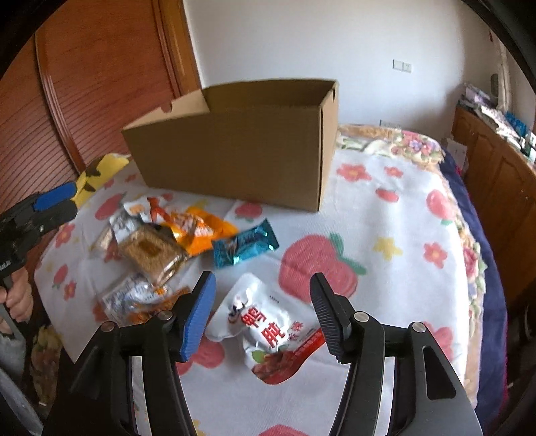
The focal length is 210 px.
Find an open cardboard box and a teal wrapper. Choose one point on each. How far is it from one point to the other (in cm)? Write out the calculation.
Open cardboard box: at (235, 158), depth ≈ 21.7 cm
Teal wrapper: at (246, 247), depth ≈ 19.6 cm
Difference in the image plane ≈ 9.5 cm
Depth difference = 21.7 - 19.6 = 2.1 cm
Distance = sqrt(difference in the image plane^2 + depth difference^2) = sqrt(9.5^2 + 2.1^2) = 9.7 cm
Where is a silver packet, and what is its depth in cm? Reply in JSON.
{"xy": [131, 295], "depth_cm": 16.4}
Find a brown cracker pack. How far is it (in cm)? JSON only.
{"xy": [151, 252], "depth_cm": 19.6}
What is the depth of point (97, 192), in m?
0.364
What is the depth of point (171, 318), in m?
0.072
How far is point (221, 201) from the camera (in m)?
0.273
